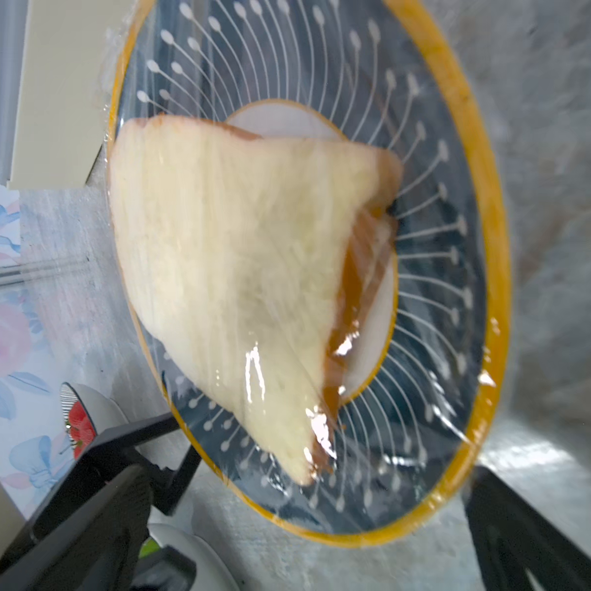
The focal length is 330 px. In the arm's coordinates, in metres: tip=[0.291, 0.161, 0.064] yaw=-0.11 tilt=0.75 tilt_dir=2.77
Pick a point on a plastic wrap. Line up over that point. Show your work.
Plastic wrap: pixel (302, 181)
Going straight down, the gripper lands at: (374, 429)
Gap right in the picture: about -0.020 m
Gap up in the picture: about 0.078 m
Picture right, in the arm's axes = (cos(yaw), sin(yaw)) = (cos(-0.11), sin(-0.11)) = (0.994, -0.110)
Picture up, in the arm's axes = (-sin(yaw), cos(yaw)) = (0.110, 0.994)
Move = gap right * picture right + gap up * picture up = -0.020 * (0.994, -0.110) + 0.078 * (0.110, 0.994) = (-0.011, 0.080) m
New position = tip + move = (0.291, 0.161) + (-0.011, 0.080) = (0.280, 0.241) m
Distance to move = sqrt((-0.011)^2 + 0.080^2) = 0.081 m
Lined up already (within 0.02 m)? 0.081 >= 0.02, so no
